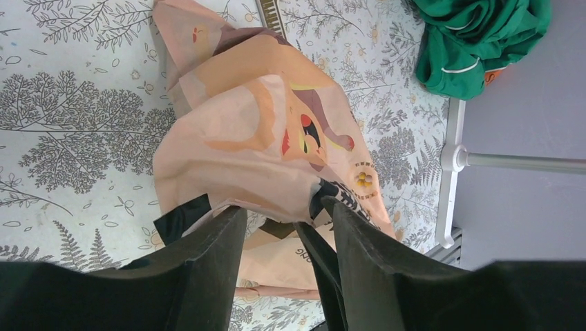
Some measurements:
The point at (108, 214) has a depth from the camera of 241 mm.
Measured in 3D, the distance from the point at (439, 238) to the point at (373, 101) is 359 mm.
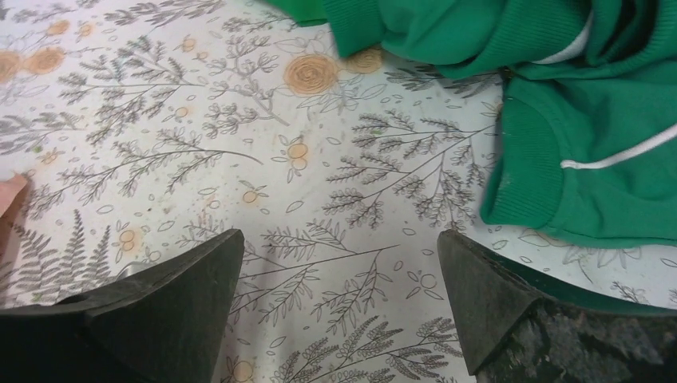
The point at (539, 219) has a depth from the camera of 166 mm.
Measured in 3D, the distance from the point at (510, 154) to the point at (552, 77) is 56 mm.
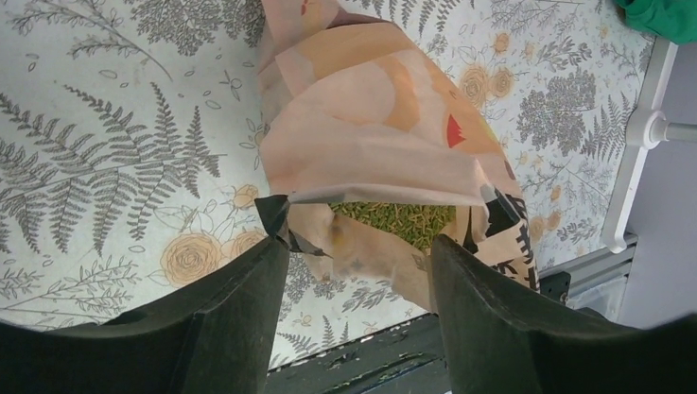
The point at (351, 177) has a depth from the camera of 144 mm.
Measured in 3D, the distance from the point at (529, 214) to the point at (351, 177) is 412 mm.
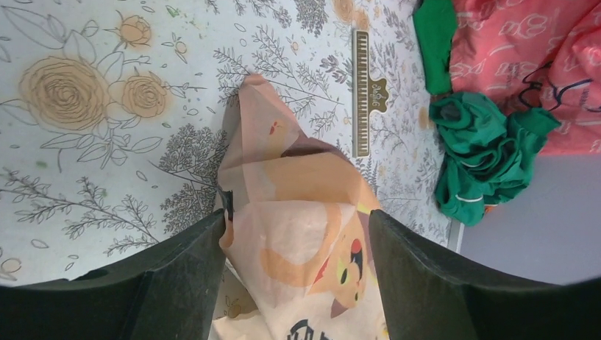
The point at (470, 214) has a depth from the camera of 616 mm.
Measured in 3D, the distance from the point at (390, 279) to the point at (594, 150) is 740 mm.
